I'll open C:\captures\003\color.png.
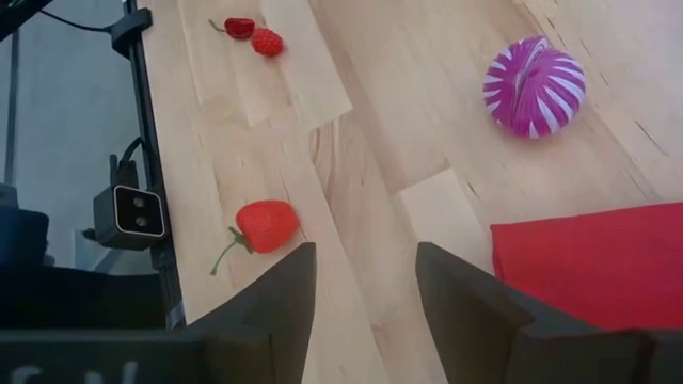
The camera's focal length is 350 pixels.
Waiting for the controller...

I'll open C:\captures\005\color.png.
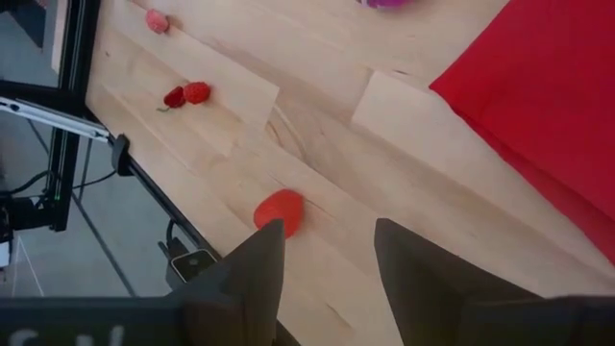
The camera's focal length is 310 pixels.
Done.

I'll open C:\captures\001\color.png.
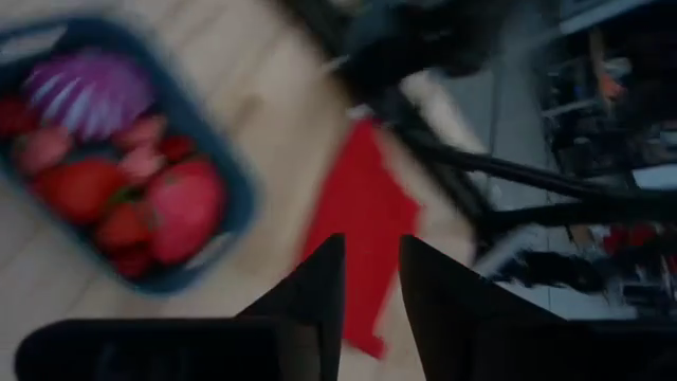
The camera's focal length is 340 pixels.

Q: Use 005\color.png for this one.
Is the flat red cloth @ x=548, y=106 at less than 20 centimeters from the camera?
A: Yes.
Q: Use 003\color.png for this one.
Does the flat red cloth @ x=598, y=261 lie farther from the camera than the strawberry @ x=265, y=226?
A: No.
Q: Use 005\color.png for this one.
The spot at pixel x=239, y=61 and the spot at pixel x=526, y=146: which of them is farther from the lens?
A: spot at pixel x=239, y=61
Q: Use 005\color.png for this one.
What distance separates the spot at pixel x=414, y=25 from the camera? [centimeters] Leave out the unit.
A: 21.0
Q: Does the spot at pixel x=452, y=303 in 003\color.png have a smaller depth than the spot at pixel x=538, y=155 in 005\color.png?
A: Yes.
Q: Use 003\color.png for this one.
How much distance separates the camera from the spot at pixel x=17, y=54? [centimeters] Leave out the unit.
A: 223.3
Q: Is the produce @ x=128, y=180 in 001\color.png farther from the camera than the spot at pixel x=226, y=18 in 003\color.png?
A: No.
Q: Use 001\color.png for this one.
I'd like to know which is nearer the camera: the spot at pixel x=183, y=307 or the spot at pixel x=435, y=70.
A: spot at pixel x=183, y=307
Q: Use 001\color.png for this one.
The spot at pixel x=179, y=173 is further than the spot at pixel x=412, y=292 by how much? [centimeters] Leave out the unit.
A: 11.6
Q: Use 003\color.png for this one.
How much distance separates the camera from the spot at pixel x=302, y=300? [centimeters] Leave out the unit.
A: 7.9
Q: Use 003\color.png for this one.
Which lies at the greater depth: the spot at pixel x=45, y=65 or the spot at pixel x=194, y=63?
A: spot at pixel x=45, y=65
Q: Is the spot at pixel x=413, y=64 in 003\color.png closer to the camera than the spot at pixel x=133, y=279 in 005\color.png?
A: Yes.
